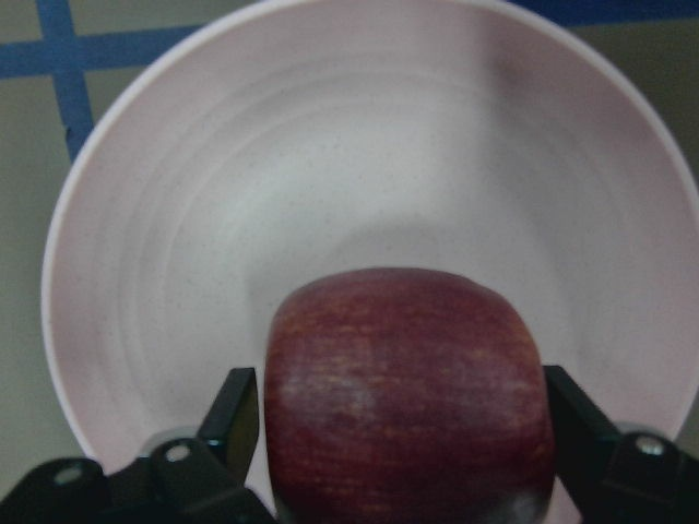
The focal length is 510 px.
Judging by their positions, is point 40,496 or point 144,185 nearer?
point 40,496

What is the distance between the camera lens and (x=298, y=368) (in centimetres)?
10.7

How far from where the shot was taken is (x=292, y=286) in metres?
0.171

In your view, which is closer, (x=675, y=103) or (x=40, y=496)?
(x=40, y=496)

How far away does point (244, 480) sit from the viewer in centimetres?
8.4

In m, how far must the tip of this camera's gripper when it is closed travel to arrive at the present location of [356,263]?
0.041

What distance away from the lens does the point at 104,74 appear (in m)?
0.155

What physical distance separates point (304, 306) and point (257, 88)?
0.216 feet

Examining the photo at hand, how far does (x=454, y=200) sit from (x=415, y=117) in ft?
0.095

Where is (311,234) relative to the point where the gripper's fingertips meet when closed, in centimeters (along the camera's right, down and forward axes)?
(-2.7, -4.7, 0.7)

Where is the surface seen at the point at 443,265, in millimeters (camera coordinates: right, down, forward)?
(28, 2, 170)

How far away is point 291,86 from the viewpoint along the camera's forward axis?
145mm

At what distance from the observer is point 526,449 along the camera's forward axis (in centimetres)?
10.4

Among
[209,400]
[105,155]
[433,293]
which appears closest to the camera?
[433,293]

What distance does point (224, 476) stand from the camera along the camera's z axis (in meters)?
0.090

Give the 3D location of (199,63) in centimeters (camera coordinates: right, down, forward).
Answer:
(-4.1, -5.0, 13.1)

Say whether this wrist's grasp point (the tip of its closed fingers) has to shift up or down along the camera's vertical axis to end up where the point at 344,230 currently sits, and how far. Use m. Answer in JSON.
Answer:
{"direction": "up", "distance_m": 0.048}

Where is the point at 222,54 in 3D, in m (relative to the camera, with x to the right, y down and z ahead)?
(-0.035, -0.053, 0.131)

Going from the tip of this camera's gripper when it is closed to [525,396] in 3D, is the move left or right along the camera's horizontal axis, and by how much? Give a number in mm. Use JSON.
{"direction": "right", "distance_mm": 23}

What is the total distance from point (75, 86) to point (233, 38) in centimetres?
6.2

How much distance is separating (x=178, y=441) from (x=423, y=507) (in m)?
0.051

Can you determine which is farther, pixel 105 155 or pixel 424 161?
pixel 424 161

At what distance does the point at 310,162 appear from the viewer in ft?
0.523

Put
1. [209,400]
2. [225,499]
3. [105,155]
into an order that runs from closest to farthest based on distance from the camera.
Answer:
[225,499], [105,155], [209,400]

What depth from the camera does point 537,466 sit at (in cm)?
10.6

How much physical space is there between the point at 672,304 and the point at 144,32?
179mm

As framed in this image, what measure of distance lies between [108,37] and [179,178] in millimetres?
47
